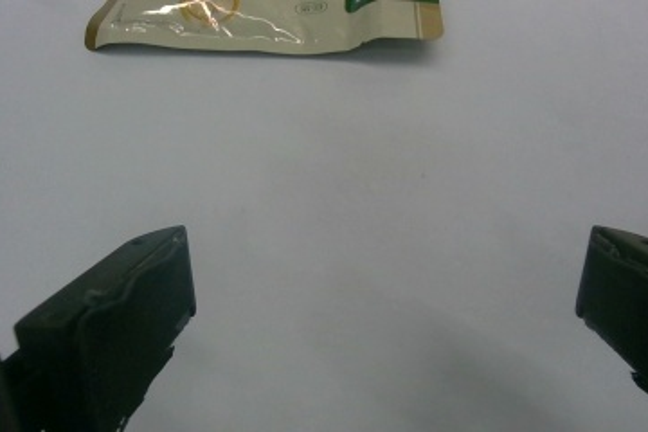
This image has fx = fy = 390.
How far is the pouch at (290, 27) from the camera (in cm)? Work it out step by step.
Physical size ≈ 18.0 cm
Edges: (87, 27), (443, 27)
Size in the image = 443 - 87 = 356 px
Distance = focal length × physical size / size in the image = 390 × 18.0 / 356 = 19.7 cm
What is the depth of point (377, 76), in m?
0.190
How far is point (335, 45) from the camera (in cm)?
19.5
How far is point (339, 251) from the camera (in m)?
0.147
